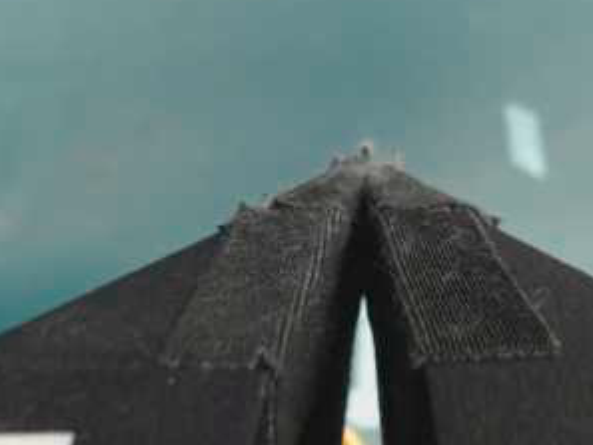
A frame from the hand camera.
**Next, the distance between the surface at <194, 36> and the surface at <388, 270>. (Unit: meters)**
0.490 m.

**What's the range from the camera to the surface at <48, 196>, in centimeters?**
49.8 cm.

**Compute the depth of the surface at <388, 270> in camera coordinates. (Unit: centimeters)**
9.5 cm.

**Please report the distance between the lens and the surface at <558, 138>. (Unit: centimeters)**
52.5 cm.

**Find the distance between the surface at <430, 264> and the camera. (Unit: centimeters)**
9.2 cm.

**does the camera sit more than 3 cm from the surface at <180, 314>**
Yes.

